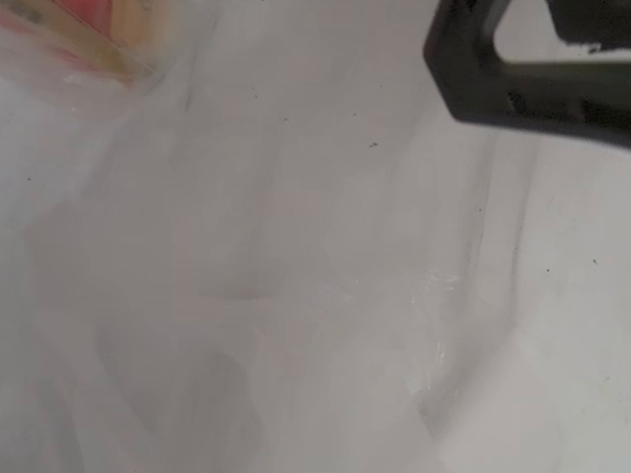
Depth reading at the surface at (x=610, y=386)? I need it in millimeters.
223
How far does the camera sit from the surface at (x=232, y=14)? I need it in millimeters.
318
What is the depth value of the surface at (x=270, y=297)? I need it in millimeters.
285
